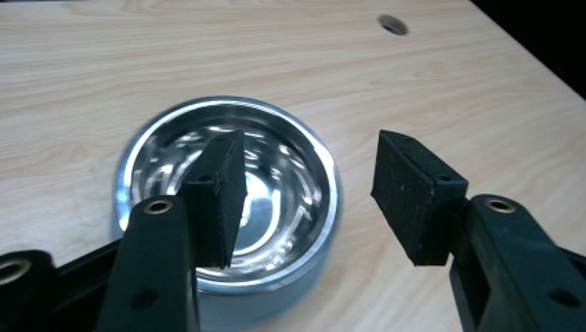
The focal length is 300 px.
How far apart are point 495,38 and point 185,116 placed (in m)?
0.568

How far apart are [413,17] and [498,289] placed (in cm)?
51.9

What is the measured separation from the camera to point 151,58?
0.283m

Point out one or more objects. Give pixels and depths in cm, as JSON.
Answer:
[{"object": "bowl", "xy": [277, 208], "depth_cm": 23.5}]

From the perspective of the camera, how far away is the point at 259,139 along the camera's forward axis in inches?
9.22

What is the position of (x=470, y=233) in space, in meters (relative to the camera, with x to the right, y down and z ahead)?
(0.043, 0.016, 0.073)

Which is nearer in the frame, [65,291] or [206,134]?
[65,291]

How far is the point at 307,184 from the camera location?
0.730 feet

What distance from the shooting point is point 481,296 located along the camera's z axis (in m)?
0.068

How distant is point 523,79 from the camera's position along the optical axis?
1.536 ft

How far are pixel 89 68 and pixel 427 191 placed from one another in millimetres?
293

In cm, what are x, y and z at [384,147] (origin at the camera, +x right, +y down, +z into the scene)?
(3.2, -0.7, 10.5)

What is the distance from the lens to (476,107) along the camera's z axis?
393 millimetres

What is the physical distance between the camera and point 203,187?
0.078m

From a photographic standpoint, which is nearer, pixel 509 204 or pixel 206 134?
pixel 509 204

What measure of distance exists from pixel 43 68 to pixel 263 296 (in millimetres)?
255

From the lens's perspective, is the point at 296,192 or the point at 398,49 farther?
the point at 398,49

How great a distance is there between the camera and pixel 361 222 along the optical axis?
255 mm
